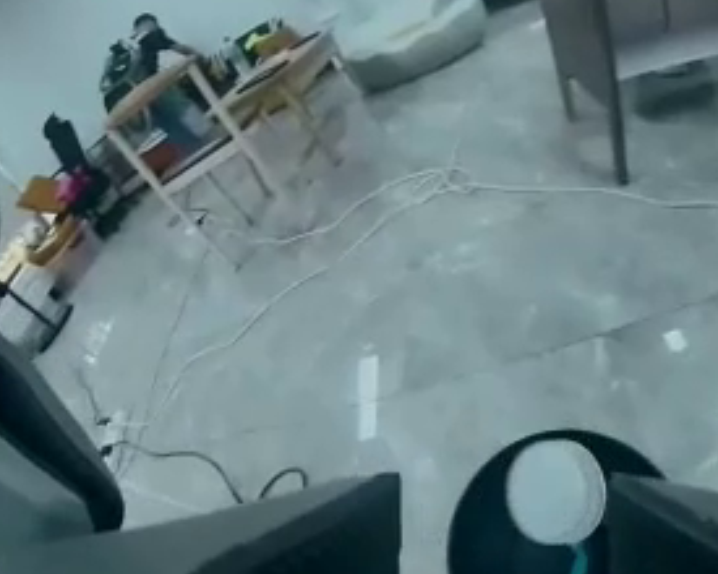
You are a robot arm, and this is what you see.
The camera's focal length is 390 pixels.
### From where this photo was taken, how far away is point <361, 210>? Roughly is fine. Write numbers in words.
One hundred thirty-three centimetres.

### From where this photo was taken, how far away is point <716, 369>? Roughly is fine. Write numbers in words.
Forty-three centimetres.

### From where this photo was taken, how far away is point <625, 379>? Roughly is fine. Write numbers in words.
Fifty-two centimetres.

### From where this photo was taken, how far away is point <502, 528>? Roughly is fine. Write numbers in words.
Forty-one centimetres.

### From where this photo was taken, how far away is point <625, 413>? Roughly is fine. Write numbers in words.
Forty-nine centimetres.

